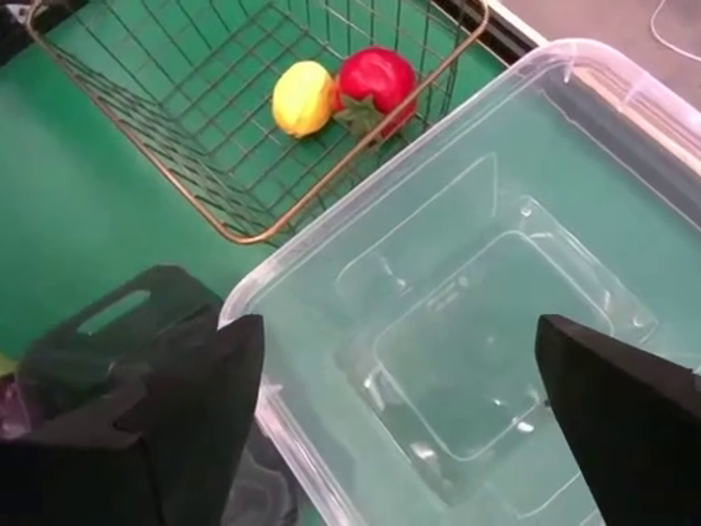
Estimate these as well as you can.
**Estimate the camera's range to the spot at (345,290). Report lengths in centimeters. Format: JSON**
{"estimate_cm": 29.5}

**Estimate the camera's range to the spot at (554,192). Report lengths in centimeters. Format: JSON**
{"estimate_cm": 37.7}

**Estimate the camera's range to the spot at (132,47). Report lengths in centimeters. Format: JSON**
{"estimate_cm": 50.7}

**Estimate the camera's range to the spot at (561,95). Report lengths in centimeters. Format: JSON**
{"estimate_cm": 26.9}

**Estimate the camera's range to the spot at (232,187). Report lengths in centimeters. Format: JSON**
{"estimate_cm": 42.4}

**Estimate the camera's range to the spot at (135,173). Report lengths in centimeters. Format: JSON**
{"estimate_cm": 46.0}

